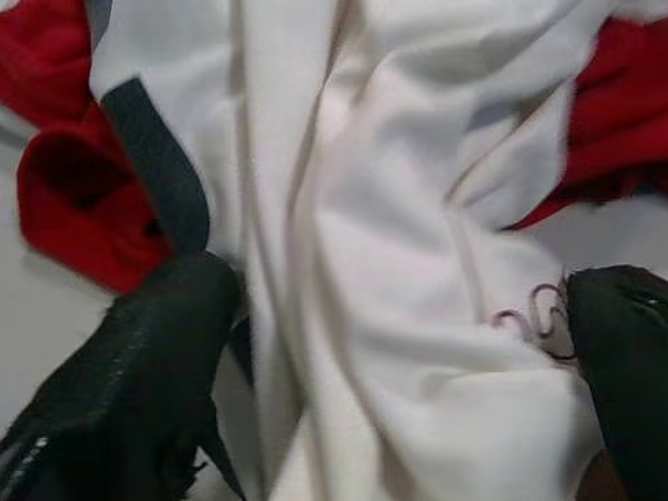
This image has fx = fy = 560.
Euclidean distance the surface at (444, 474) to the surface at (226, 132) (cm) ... 7.1
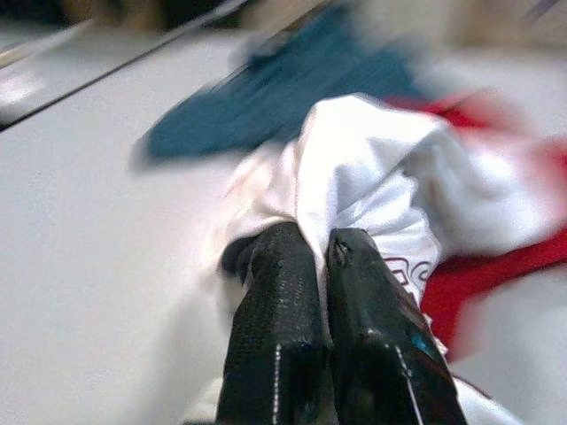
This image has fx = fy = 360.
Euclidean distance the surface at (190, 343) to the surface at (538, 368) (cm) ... 21.7
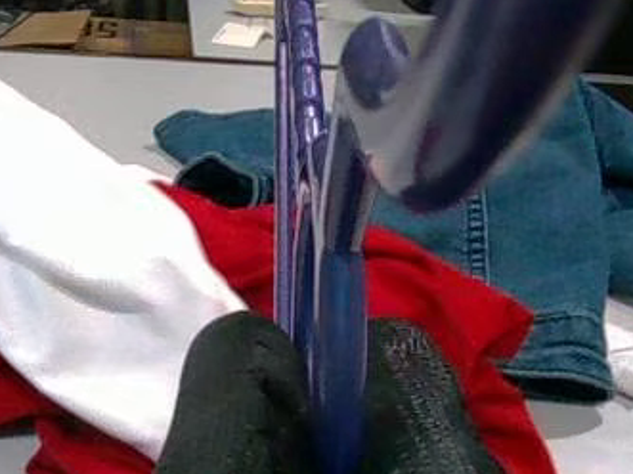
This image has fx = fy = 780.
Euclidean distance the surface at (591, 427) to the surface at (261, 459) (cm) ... 32.1
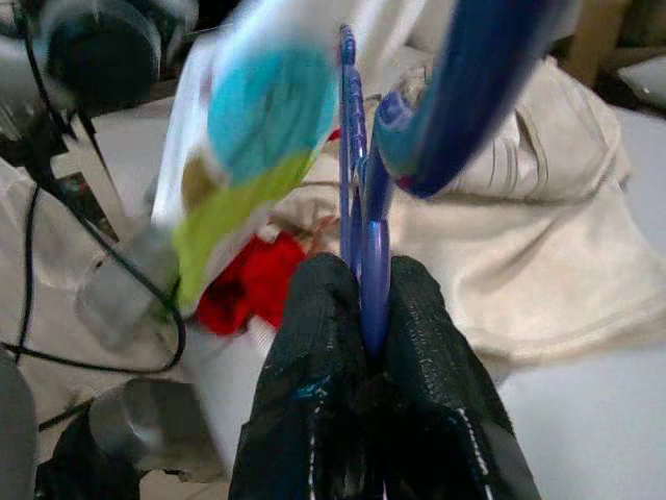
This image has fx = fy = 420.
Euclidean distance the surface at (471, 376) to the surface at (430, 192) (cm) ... 2.7
